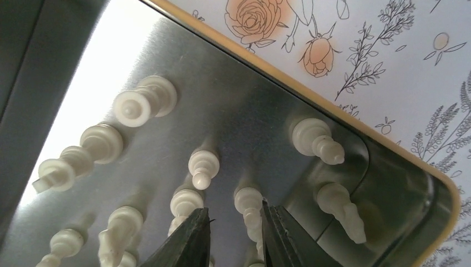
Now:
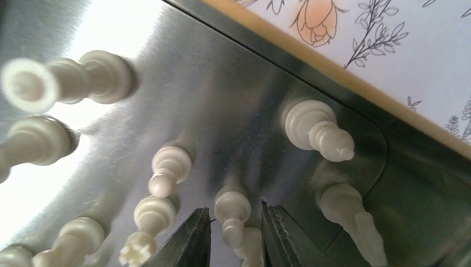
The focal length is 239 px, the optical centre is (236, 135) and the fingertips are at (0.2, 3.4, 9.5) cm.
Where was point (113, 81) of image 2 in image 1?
[167, 100]
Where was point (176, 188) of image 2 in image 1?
[211, 182]
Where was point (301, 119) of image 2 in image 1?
[305, 132]
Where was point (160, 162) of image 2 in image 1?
[196, 163]
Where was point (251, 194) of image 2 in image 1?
[263, 190]
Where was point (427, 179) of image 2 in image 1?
[396, 180]
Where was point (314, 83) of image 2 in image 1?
[315, 105]
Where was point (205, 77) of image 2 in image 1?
[234, 98]
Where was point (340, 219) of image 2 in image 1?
[332, 209]
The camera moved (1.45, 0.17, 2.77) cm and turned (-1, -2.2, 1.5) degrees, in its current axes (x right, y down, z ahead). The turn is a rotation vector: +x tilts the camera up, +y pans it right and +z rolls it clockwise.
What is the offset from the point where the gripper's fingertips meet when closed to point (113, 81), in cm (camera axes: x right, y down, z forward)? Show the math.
Match in image 1: (167, 100)
Lens distortion: small
Corrected for the turn = (167, 100) rotated by (1, 2.2, -1.5) degrees = (176, 98)
Shift in x = 176 - 113 = 63 px
Pixels from centre = 176 - 236 = -60 px
Depth = (focal length * move right - pixels from centre * move ahead) / shift = (239 * 1.45 - (-60) * 2.77) / 63 = (346.55 - (-166.2)) / 63 = 512.75 / 63 = 8.1 cm
Right of the camera = (x - centre x) * depth / focal length = (113 - 236) * 8.1 / 239 = -4.2 cm
Down from the camera = (y - centre y) * depth / focal length = (81 - 135) * 8.1 / 239 = -1.8 cm
Offset = (right, down, depth) - fingertips = (-4.2, -1.8, 8.1) - (0.2, 3.4, 9.5) = (-4.4, -5.2, -1.4) cm
Would closing now pinch that exact spot? no
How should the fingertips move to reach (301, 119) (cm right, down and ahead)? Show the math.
Match in image 1: (305, 132)
Lens distortion: small
Corrected for the turn = (305, 132) rotated by (1, 2.2, -1.5) degrees = (315, 126)
Shift in x = 315 - 301 = 14 px
Pixels from centre = 315 - 236 = 79 px
Depth = (focal length * move right - pixels from centre * move ahead) / shift = (239 * 1.45 - 79 * 2.77) / 14 = (346.55 - 218.83) / 14 = 127.72 / 14 = 9.1 cm
Right of the camera = (x - centre x) * depth / focal length = (301 - 236) * 9.1 / 239 = 2.5 cm
Down from the camera = (y - centre y) * depth / focal length = (119 - 135) * 9.1 / 239 = -0.6 cm
Offset = (right, down, depth) - fingertips = (2.5, -0.6, 9.1) - (0.2, 3.4, 9.5) = (2.3, -4.0, -0.4) cm
Would closing now pinch that exact spot? no
